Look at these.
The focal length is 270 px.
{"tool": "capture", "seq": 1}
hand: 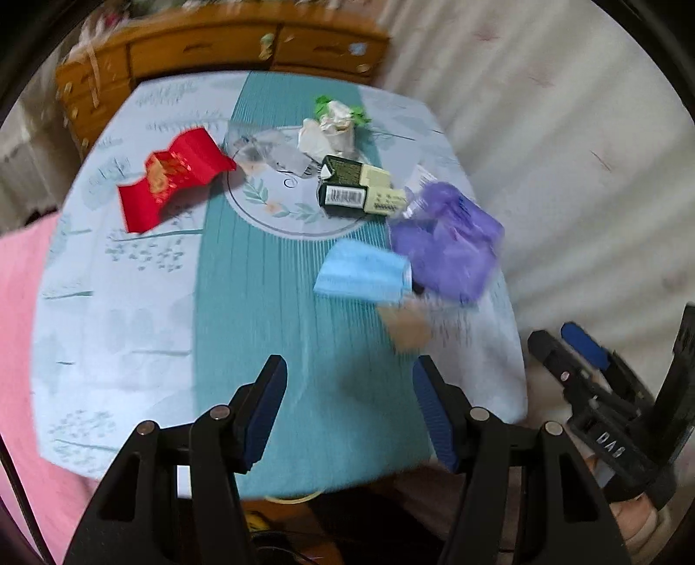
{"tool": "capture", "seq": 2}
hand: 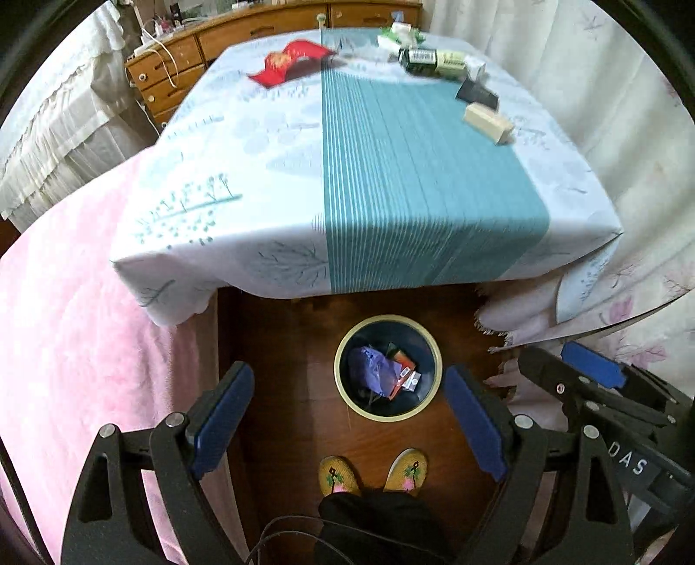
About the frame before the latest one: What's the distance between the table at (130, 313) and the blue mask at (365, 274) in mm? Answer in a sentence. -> The real-world distance between the table at (130, 313) and the blue mask at (365, 274) is approximately 242 millimeters.
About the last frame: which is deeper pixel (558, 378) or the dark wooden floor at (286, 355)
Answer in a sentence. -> Of pixel (558, 378) and the dark wooden floor at (286, 355), the one farther from the camera is the dark wooden floor at (286, 355).
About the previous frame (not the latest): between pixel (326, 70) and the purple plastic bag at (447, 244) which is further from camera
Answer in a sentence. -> Between pixel (326, 70) and the purple plastic bag at (447, 244), the more distant from the lens is pixel (326, 70).
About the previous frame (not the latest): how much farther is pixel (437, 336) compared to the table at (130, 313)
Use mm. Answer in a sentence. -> Subtracting the depth of the table at (130, 313) from that of pixel (437, 336) gives 93 millimeters.
